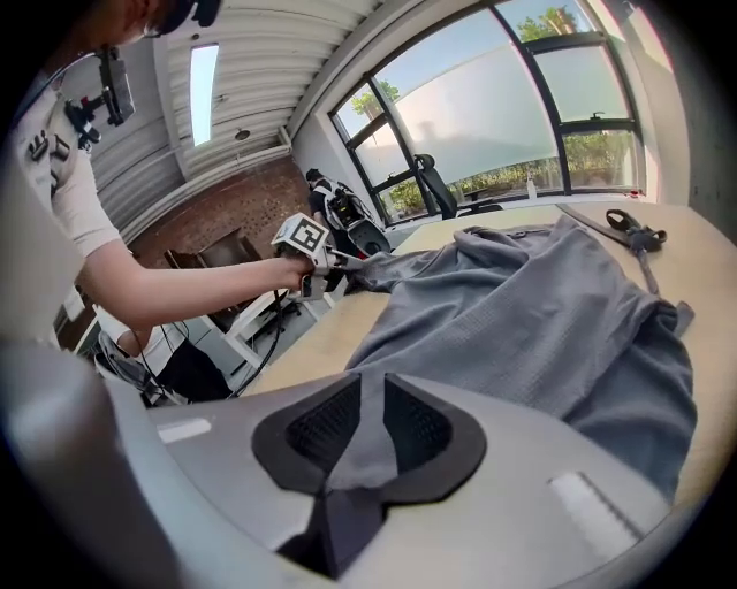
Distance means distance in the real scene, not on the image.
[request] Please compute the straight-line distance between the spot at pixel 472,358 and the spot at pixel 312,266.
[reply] approx. 29.5 cm
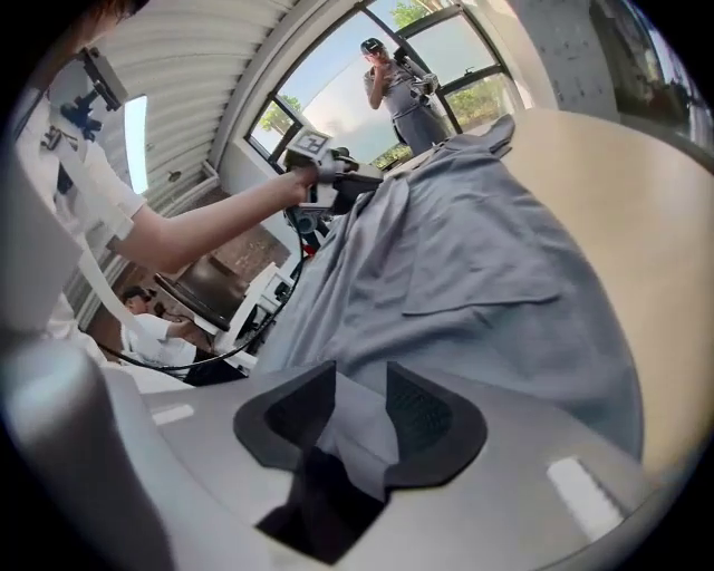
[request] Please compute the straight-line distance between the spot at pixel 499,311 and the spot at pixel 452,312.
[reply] approx. 4.0 cm
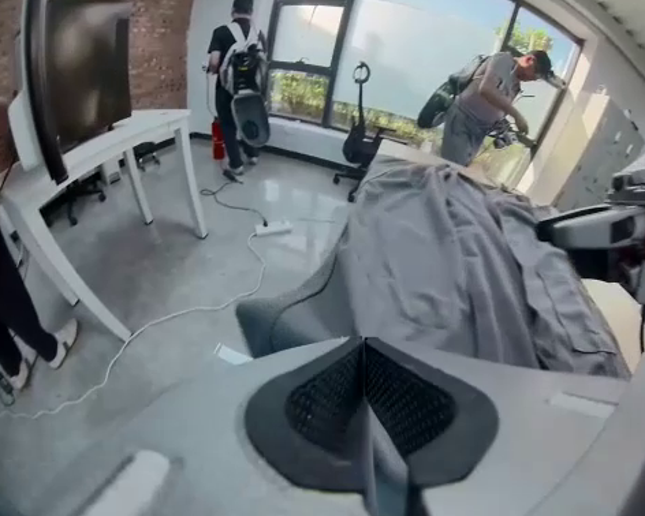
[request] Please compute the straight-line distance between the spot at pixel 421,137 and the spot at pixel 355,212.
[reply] approx. 238.7 cm
